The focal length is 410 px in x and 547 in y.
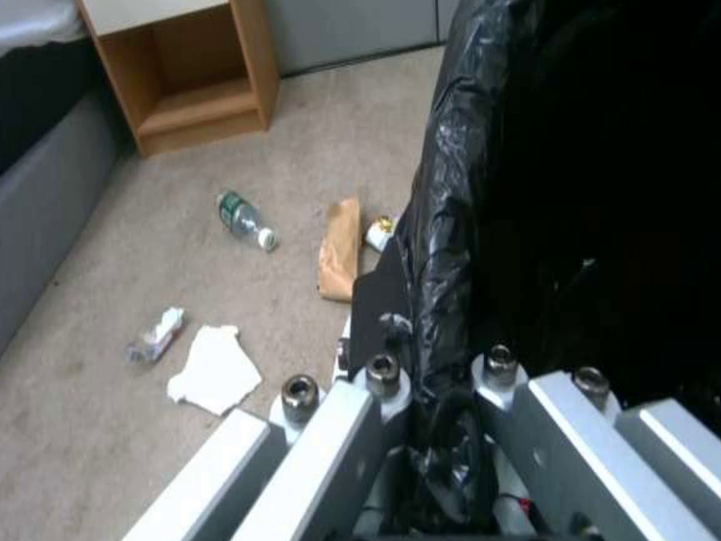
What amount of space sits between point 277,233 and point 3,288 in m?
0.527

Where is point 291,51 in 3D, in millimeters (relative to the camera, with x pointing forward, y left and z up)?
(1350, 232, 549)

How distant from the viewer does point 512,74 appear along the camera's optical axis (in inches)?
4.71

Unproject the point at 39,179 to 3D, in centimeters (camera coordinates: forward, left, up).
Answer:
(85.9, 69.0, 14.7)

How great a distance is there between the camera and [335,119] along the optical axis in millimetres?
1147

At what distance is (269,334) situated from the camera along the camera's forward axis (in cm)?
69.2

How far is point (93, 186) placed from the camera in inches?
40.96

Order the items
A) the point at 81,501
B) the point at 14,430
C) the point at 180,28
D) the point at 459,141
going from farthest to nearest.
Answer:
1. the point at 180,28
2. the point at 14,430
3. the point at 81,501
4. the point at 459,141

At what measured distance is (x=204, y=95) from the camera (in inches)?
48.51

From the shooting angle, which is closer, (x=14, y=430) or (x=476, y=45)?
(x=476, y=45)

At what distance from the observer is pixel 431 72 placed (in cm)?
122.7

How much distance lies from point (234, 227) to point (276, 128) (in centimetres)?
39.0

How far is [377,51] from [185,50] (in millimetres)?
622

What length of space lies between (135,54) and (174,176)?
331 mm

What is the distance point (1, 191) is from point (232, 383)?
0.568m

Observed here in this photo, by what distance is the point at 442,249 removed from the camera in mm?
109

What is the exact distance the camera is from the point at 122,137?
1.189 m

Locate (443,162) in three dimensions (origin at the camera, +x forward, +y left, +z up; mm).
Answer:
(113, -23, 22)

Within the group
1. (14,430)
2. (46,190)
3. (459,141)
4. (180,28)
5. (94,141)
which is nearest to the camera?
(459,141)

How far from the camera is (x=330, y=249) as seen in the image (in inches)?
29.35

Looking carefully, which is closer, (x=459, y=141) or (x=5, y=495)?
(x=459, y=141)

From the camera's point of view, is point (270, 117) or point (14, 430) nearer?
point (14, 430)

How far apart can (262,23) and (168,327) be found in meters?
0.827
